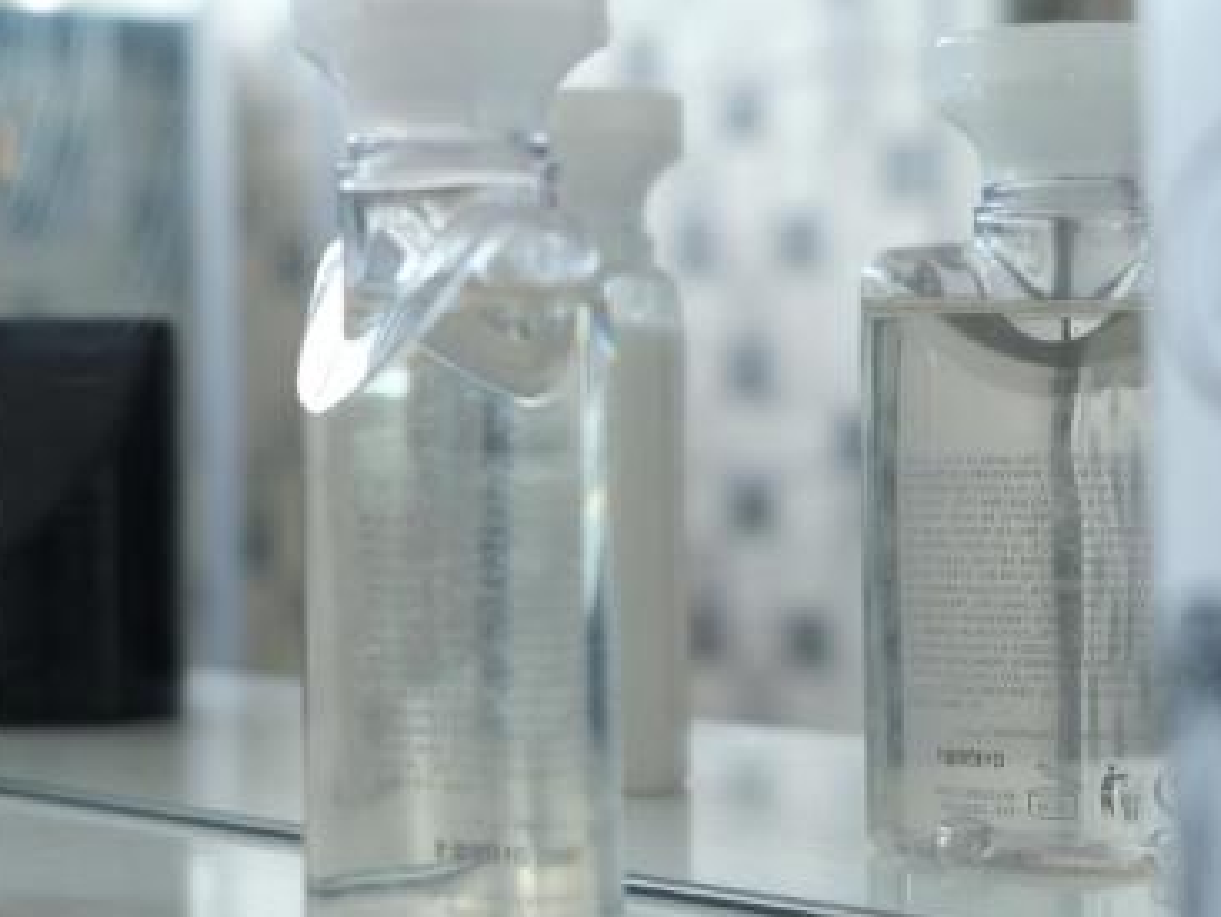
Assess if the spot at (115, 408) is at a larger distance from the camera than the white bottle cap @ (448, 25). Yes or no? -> yes
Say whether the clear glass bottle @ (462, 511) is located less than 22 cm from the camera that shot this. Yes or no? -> no
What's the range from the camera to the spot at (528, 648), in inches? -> 18.4
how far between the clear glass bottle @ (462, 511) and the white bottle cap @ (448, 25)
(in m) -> 0.049
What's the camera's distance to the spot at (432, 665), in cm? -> 47.0
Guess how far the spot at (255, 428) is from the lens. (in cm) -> 64.3
